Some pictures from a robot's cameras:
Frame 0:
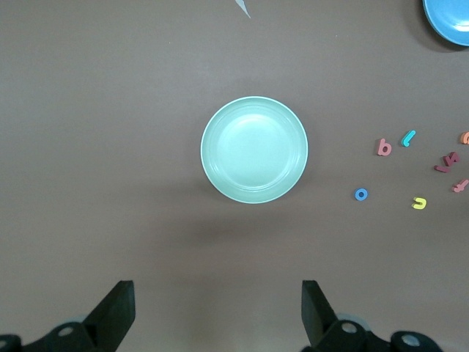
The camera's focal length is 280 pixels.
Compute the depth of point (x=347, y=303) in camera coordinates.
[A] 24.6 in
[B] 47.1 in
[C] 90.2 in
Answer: A
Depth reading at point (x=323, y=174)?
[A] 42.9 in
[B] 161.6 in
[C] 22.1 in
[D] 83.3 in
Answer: C
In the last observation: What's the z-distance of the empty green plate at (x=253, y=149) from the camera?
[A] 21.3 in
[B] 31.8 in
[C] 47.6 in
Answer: A
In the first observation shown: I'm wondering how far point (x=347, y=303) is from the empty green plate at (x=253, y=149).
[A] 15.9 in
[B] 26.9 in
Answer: A
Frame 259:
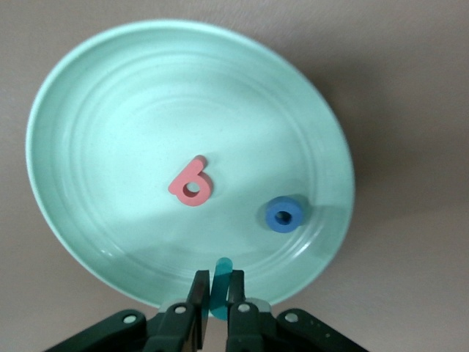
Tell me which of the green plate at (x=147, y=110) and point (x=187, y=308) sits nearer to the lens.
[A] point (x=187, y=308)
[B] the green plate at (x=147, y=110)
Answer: A
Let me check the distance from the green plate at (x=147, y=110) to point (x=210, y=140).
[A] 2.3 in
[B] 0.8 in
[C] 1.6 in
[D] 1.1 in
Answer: C
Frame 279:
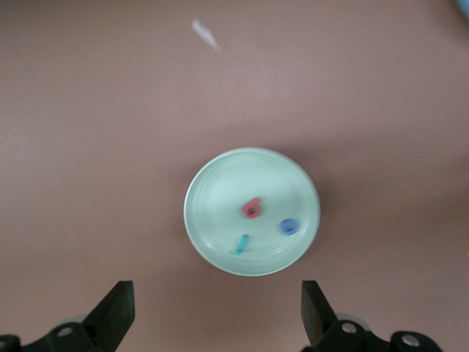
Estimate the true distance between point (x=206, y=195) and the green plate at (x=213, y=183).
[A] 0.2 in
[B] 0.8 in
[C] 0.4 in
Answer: B
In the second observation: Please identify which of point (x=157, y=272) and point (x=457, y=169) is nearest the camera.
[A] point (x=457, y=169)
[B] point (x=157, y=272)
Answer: A
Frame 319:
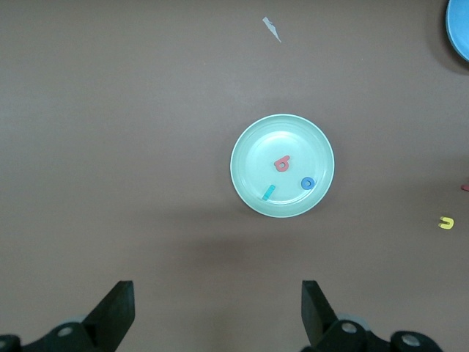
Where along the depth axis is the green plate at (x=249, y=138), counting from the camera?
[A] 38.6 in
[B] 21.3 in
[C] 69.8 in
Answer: B
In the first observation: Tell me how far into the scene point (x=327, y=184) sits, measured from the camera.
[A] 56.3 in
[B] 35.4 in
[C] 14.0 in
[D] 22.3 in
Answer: D
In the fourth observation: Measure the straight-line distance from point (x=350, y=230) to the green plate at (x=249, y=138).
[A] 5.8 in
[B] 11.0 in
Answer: B
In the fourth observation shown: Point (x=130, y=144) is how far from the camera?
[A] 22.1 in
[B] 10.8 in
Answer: A
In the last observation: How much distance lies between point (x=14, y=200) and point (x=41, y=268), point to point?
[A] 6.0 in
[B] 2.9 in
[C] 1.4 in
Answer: A
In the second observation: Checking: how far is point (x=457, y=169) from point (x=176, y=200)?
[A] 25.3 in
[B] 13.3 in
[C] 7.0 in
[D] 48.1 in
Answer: C
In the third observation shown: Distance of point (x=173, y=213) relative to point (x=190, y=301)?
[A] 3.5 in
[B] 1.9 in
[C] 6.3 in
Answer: C
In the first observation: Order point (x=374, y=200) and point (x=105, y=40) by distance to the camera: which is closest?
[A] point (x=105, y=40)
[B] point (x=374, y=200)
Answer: A
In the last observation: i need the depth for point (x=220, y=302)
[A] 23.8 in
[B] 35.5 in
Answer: A
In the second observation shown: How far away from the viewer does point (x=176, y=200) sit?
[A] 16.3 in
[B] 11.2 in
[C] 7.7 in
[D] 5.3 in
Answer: C
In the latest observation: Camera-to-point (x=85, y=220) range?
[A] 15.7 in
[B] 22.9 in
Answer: B
